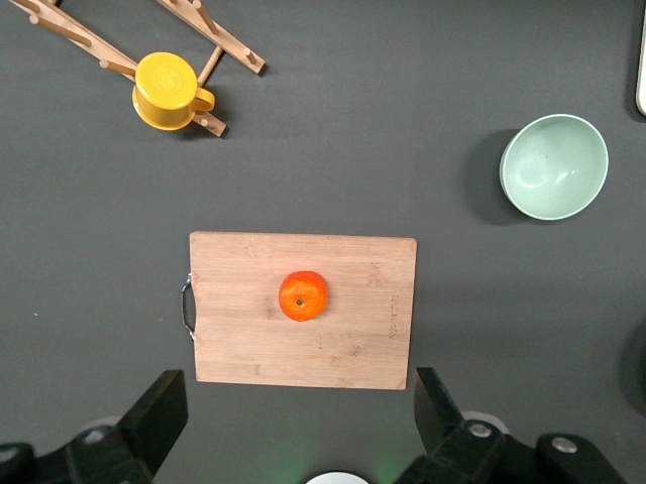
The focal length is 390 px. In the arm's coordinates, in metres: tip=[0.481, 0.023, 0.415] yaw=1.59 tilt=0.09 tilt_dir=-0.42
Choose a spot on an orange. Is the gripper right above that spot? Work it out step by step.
Orange: pixel (304, 287)
Spot straight below the gripper: (329, 242)
Gap right in the image: about -0.033 m
Gap up in the image: about -0.053 m
Image right, in the arm's axes = (cos(yaw), sin(yaw)) = (cos(1.59), sin(1.59)) = (-0.019, 1.000)
Image up, in the arm's axes = (-sin(yaw), cos(yaw)) = (-1.000, -0.019)
Move = gap right * image right + gap up * image up = -0.033 * (-0.019, 1.000) + (-0.053) * (-1.000, -0.019) = (0.054, -0.032) m
Goal = tip + move = (0.481, 0.023) + (0.054, -0.032) = (0.535, -0.009) m
Distance to move = sqrt(0.054^2 + (-0.032)^2) = 0.063 m
Lined up (within 0.02 m)? 0.063 >= 0.02, so no
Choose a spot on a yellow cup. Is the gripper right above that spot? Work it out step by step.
Yellow cup: pixel (167, 93)
Spot straight below the gripper: (329, 242)
Gap right in the image: about -0.180 m
Gap up in the image: about 0.192 m
Image right, in the arm's axes = (cos(yaw), sin(yaw)) = (cos(1.59), sin(1.59)) = (-0.019, 1.000)
Image up, in the arm's axes = (-sin(yaw), cos(yaw)) = (-1.000, -0.019)
Move = gap right * image right + gap up * image up = -0.180 * (-0.019, 1.000) + 0.192 * (-1.000, -0.019) = (-0.189, -0.184) m
Goal = tip + move = (0.481, 0.023) + (-0.189, -0.184) = (0.292, -0.161) m
Distance to move = sqrt((-0.189)^2 + (-0.184)^2) = 0.264 m
Lined up (within 0.02 m)? 0.264 >= 0.02, so no
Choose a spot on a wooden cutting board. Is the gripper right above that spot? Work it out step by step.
Wooden cutting board: pixel (353, 347)
Spot straight below the gripper: (329, 242)
Gap right in the image: about 0.034 m
Gap up in the image: about -0.165 m
Image right, in the arm's axes = (cos(yaw), sin(yaw)) = (cos(1.59), sin(1.59)) = (-0.019, 1.000)
Image up, in the arm's axes = (-sin(yaw), cos(yaw)) = (-1.000, -0.019)
Move = gap right * image right + gap up * image up = 0.034 * (-0.019, 1.000) + (-0.165) * (-1.000, -0.019) = (0.164, 0.037) m
Goal = tip + move = (0.481, 0.023) + (0.164, 0.037) = (0.645, 0.060) m
Distance to move = sqrt(0.164^2 + 0.037^2) = 0.168 m
Lined up (within 0.02 m)? 0.168 >= 0.02, so no
